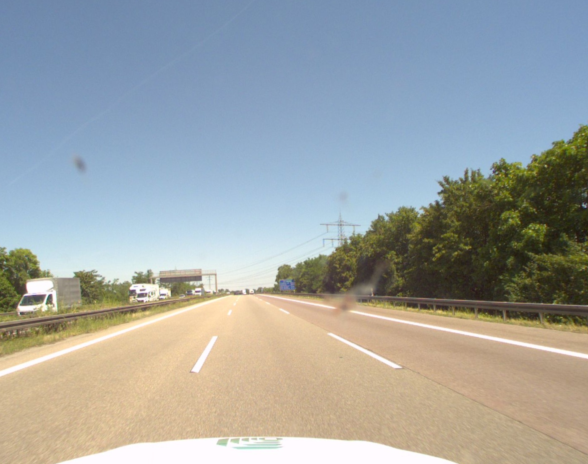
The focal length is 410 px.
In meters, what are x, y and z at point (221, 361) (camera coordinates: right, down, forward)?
(-1.54, 2.71, 8.24)

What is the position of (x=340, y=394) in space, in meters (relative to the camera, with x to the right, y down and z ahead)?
(0.64, 2.27, 5.65)

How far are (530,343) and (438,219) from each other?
19.3 meters

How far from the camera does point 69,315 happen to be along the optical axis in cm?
1584

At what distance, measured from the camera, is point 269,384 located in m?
6.19

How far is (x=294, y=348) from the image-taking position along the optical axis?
997 cm

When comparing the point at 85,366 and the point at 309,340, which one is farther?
the point at 309,340

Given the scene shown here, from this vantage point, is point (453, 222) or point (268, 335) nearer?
point (268, 335)

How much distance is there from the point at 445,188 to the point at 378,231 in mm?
16660

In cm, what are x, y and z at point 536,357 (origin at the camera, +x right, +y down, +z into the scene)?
(468, 245, 835)

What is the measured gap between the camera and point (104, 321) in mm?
18993

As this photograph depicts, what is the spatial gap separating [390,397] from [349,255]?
180 ft

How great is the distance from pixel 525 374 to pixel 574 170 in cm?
2175

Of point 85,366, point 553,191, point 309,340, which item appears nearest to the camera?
point 85,366

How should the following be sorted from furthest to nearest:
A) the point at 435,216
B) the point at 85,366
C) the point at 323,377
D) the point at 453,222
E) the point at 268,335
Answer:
the point at 435,216, the point at 453,222, the point at 268,335, the point at 85,366, the point at 323,377

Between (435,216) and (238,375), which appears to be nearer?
(238,375)

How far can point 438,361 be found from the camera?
8020 millimetres

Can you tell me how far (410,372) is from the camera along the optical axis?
7.06 m

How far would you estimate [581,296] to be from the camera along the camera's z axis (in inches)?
694

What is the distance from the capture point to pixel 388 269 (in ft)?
132

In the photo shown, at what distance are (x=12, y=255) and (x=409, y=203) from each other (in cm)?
5151

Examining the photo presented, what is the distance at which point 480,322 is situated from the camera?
16249mm

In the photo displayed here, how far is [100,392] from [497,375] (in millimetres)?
6255
